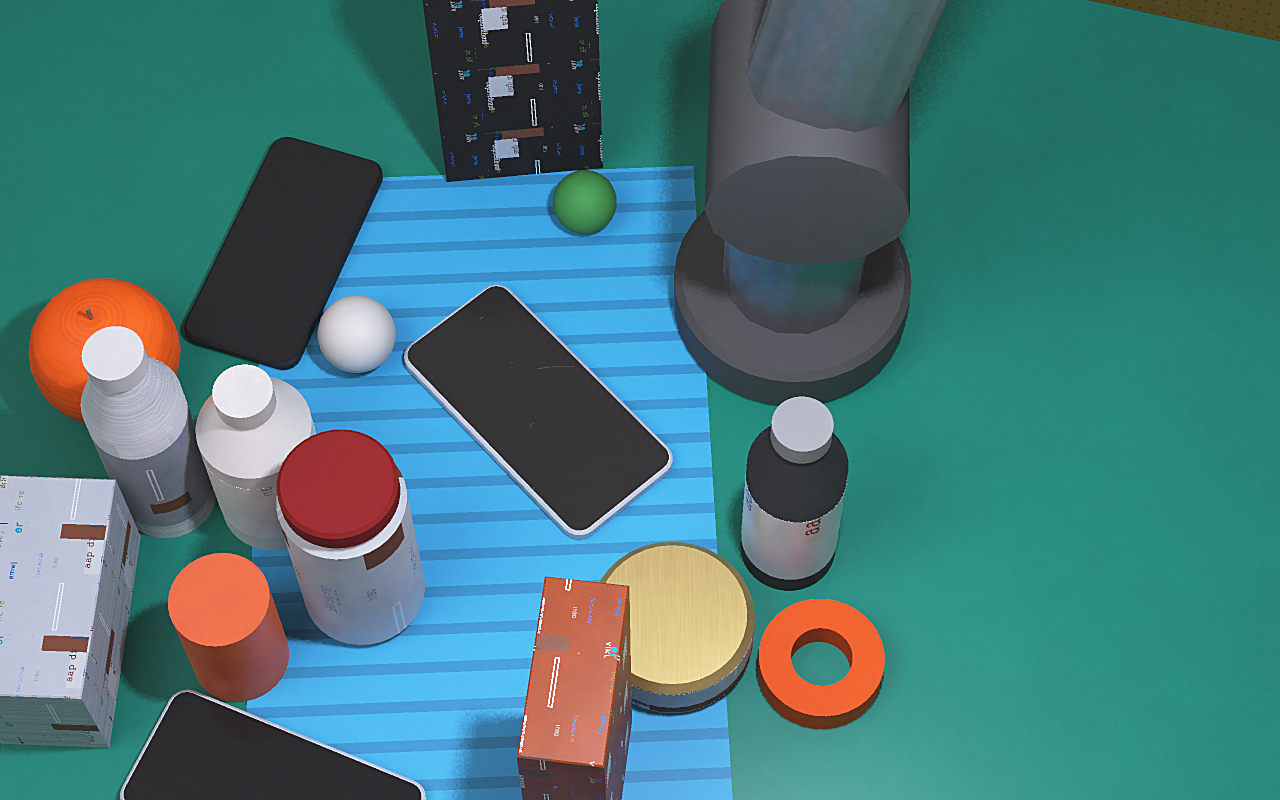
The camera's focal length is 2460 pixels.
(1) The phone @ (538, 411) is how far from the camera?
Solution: 1.35 m
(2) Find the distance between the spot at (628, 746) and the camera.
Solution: 1.26 m
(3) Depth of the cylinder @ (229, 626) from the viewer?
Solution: 1.22 m
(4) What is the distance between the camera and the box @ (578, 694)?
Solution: 1.09 m
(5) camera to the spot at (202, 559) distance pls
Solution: 1.23 m
